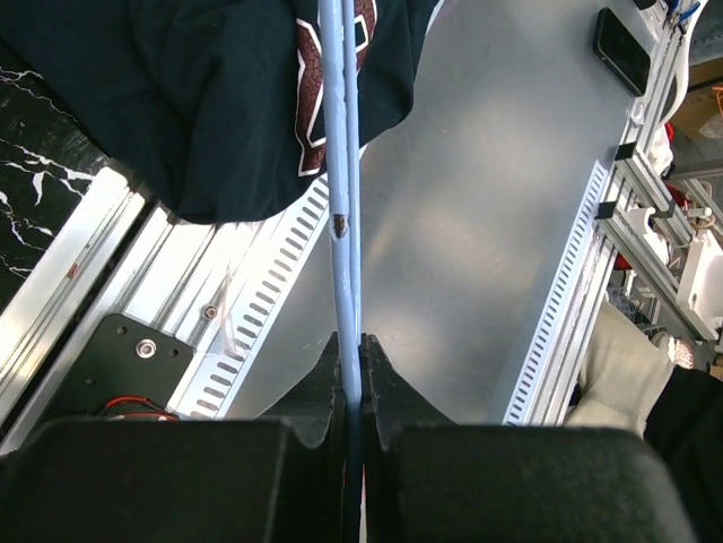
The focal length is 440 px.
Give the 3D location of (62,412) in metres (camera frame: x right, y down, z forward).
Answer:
(-0.198, 0.090, 0.286)

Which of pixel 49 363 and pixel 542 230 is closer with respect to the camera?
pixel 49 363

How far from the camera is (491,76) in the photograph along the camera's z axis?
525 mm

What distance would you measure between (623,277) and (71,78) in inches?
89.05

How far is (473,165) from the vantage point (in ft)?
1.682

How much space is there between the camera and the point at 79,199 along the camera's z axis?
0.307 meters

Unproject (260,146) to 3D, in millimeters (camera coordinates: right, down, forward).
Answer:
(-75, -94, 320)

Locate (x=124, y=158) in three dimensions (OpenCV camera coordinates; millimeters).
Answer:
(-170, -83, 311)

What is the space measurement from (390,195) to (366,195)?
29 millimetres

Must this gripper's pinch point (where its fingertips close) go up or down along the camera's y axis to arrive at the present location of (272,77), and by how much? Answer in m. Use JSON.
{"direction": "up", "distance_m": 0.162}

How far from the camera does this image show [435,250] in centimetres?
48.4

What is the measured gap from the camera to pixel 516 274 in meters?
0.560

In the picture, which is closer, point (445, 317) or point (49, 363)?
point (49, 363)

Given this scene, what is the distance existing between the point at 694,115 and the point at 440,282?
2.565 m

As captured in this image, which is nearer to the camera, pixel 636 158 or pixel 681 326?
pixel 636 158

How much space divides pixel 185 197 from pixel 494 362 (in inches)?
15.82

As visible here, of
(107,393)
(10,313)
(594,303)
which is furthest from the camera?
(594,303)

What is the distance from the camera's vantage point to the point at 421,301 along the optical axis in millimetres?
475

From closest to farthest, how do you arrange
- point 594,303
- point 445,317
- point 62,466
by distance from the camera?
point 62,466
point 445,317
point 594,303

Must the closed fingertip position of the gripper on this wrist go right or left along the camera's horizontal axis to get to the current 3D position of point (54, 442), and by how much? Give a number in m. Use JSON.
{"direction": "left", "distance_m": 0.021}

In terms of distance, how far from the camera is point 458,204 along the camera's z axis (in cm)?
50.1

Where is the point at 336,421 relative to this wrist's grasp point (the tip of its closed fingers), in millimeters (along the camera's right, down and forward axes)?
(-2, 4, -78)

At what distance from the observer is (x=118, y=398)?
12.50 inches

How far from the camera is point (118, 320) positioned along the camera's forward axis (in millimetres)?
315

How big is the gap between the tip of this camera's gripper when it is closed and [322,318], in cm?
26.5

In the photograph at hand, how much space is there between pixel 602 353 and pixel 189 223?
86.3cm

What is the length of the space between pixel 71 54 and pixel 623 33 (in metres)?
0.737
